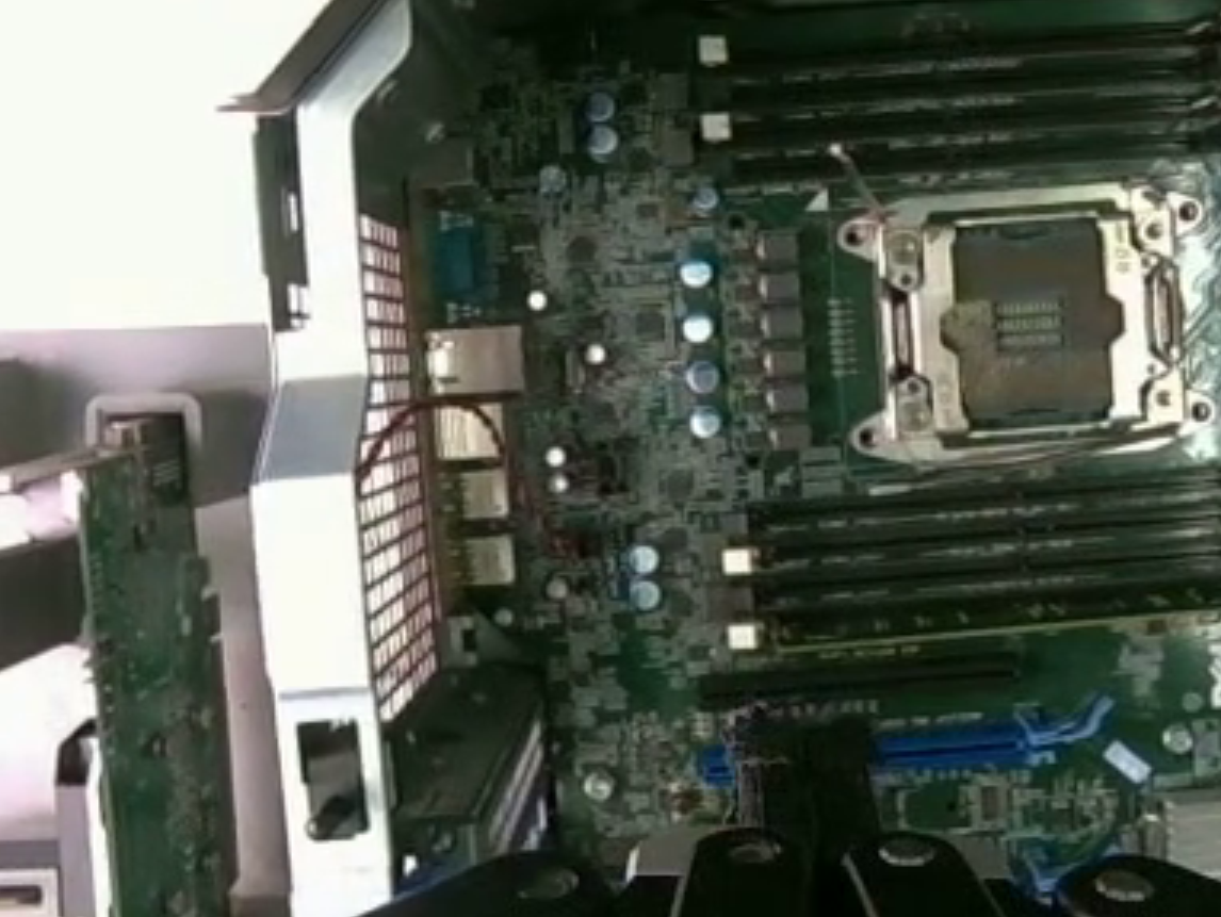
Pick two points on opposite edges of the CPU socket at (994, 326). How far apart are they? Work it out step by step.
Actual span ≈ 8.4 cm
Edge pixels: (879, 334), (1179, 315)
Apparent span = sqrt((1179 - 879)^2 + (334 - 315)^2) = 301 px
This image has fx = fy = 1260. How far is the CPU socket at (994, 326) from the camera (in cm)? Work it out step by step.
Distance from the camera = focal length * actual span / apparent span = 1260 * 8.4 / 301 = 35.2 cm
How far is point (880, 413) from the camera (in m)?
0.348
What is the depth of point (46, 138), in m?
0.365
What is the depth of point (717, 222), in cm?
34.7
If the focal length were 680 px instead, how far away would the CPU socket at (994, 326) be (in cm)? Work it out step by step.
Distance from the camera = focal length * actual span / apparent span = 680 * 8.4 / 301 = 19.0 cm
